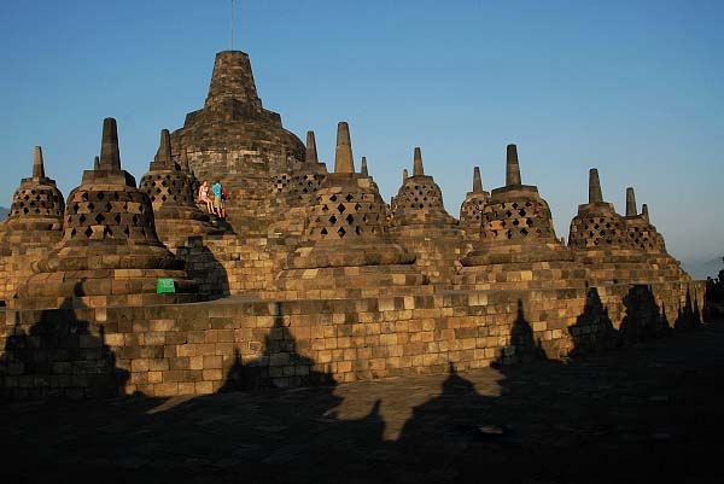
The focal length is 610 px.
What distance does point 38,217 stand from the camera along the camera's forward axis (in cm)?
2122

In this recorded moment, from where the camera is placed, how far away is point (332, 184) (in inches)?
513

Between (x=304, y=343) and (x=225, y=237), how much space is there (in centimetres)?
914

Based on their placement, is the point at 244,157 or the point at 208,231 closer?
the point at 208,231

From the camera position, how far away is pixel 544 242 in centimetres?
1483

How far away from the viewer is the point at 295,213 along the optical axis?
2300 cm

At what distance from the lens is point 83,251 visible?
10953 mm

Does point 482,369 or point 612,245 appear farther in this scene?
point 612,245

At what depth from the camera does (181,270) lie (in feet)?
39.4

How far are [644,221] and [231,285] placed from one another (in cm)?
1480

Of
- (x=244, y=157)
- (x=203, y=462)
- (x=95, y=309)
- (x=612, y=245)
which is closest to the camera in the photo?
(x=203, y=462)

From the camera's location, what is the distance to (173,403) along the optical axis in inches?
356

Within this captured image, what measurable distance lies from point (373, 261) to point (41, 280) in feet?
20.0

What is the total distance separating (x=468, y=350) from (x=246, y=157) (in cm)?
2042

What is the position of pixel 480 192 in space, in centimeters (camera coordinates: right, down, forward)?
(575, -239, 2931)

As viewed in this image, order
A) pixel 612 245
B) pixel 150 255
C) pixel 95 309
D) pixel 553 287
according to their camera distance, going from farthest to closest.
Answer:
pixel 612 245, pixel 553 287, pixel 150 255, pixel 95 309

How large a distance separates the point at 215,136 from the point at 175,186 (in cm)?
924

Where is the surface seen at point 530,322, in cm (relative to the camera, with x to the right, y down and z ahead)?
(338, 162, 1215)

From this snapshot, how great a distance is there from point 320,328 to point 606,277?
41.8ft

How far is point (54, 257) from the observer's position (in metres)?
11.0

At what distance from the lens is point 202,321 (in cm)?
970

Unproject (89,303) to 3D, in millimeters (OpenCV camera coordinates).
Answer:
(-4742, 1072, 10555)

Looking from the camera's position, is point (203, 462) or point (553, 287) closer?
point (203, 462)
